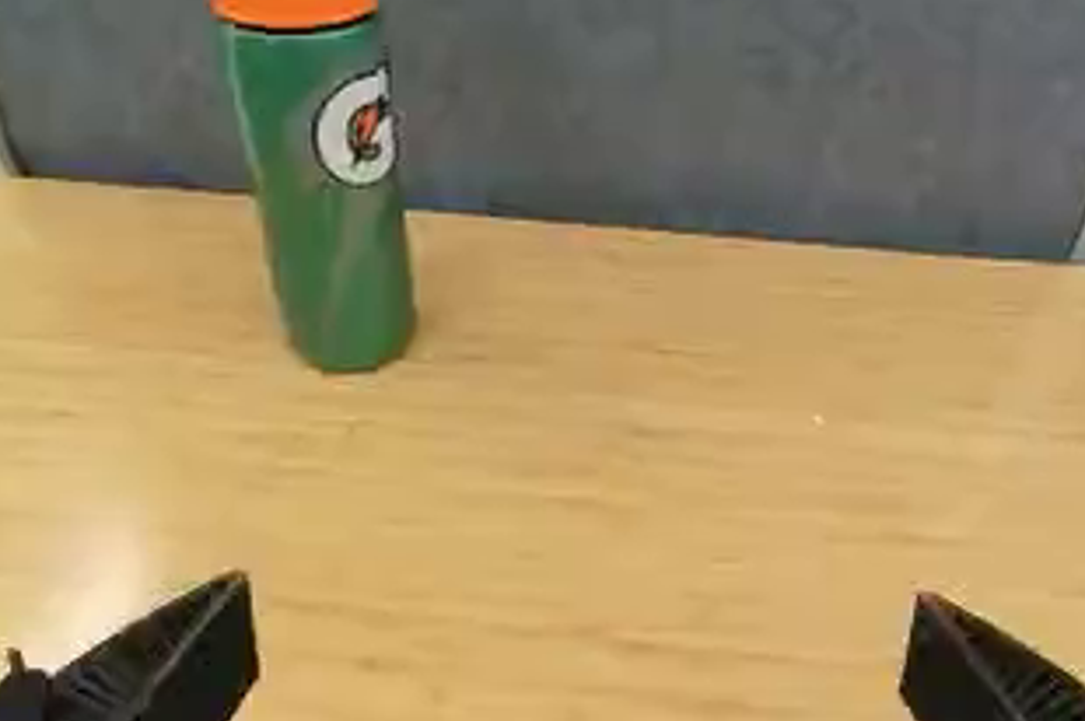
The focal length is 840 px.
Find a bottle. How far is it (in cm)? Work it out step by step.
Location: (330, 194)
Edges: (247, 161), (397, 127)
Apparent size = √((397 − 247)² + (161 − 127)²) = 154 px
Real size ≈ 7.3 cm
Depth = focal length × real size ÷ apparent size = 840 × 7.3 ÷ 154 = 39.8 cm
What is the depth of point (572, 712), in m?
0.329
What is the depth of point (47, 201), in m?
0.621
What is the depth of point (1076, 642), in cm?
36.0
